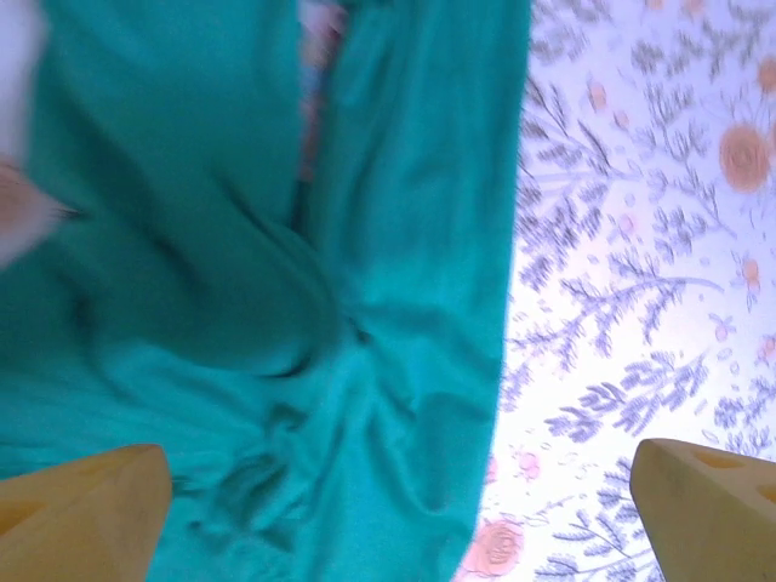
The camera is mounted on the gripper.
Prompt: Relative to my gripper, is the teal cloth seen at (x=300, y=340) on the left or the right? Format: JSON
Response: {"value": "left"}

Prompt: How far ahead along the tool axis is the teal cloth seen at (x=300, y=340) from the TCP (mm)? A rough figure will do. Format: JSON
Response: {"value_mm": 89}

